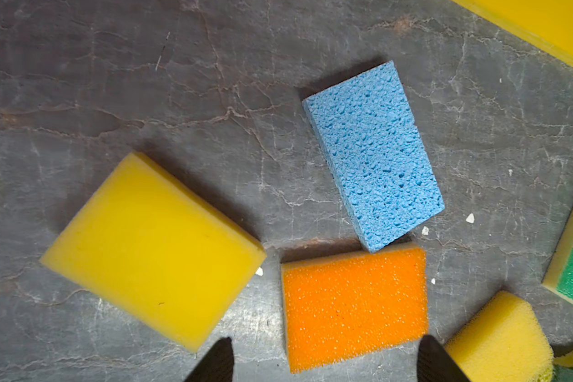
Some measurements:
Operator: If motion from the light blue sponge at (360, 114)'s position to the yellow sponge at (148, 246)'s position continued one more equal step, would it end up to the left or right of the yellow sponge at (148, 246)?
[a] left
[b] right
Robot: [a]
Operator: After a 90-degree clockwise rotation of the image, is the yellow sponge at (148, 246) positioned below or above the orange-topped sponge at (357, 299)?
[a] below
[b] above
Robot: [b]
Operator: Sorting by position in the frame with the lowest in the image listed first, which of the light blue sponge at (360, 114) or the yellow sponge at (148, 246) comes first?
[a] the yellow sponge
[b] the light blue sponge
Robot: [a]
